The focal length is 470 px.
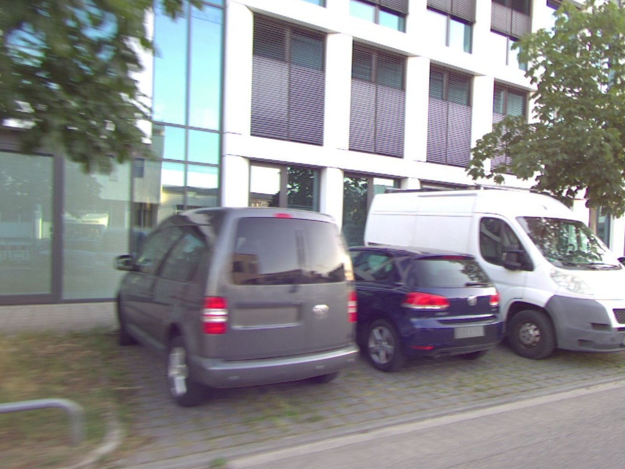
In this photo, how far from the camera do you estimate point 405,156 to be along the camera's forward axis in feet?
44.2

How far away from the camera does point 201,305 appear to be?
389cm

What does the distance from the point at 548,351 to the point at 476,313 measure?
1.96 meters

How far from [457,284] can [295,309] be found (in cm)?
228

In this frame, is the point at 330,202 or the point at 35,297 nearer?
the point at 35,297

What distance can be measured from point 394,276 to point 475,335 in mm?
1164

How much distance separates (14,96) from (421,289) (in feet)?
14.0

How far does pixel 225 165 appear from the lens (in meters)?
11.0

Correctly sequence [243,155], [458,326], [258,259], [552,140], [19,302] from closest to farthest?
[258,259]
[458,326]
[552,140]
[19,302]
[243,155]

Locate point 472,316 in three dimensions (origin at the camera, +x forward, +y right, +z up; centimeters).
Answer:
(546, 191, -93)

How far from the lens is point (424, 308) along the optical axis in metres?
5.31

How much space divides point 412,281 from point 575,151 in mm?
5512

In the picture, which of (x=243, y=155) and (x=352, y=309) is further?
(x=243, y=155)

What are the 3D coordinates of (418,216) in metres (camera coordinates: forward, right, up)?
(8.73, 1.99, 0.32)

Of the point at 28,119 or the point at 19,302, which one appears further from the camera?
the point at 19,302

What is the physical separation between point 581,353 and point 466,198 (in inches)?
112

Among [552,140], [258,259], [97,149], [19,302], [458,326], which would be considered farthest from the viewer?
[19,302]

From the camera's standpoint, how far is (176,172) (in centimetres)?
1087

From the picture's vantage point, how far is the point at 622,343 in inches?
237

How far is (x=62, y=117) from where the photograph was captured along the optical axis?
446cm

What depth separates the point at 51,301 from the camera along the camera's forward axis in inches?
369

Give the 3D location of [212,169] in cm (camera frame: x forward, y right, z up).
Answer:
(1129, -238, 149)

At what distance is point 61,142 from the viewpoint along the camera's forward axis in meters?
4.49
